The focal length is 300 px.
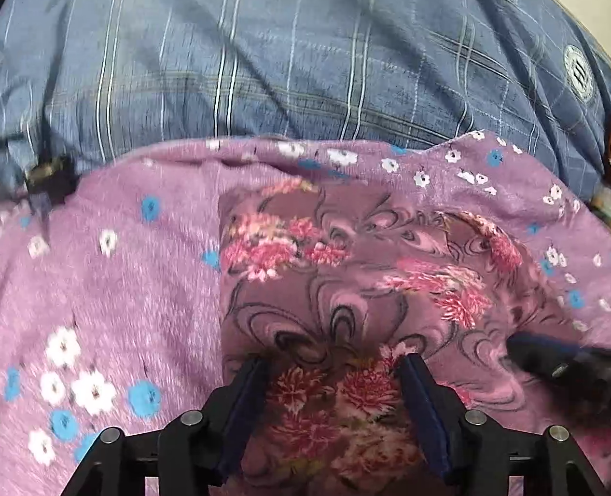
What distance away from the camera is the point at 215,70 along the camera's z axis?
0.223 m

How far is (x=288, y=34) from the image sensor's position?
0.223 m

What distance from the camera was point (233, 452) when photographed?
0.066 m

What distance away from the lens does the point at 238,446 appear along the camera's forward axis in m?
0.070

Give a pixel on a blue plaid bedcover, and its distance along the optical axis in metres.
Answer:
(281, 65), 0.234 metres

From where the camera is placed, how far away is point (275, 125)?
25.4 centimetres

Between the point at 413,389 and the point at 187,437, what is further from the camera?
the point at 413,389

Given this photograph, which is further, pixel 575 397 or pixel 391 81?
pixel 391 81

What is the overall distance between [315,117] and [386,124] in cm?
7.1

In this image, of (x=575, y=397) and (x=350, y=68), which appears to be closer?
(x=575, y=397)

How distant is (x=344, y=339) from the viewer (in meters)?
0.108

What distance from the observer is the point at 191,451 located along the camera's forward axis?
0.192 ft

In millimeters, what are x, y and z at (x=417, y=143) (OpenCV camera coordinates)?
(114, -113, 283)

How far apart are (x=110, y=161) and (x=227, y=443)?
273 millimetres

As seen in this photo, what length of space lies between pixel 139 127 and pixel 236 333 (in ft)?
0.746

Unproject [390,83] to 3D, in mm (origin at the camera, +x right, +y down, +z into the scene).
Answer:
(80, -166, 256)

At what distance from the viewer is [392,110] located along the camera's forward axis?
26.7cm

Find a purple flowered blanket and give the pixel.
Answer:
(87, 320)
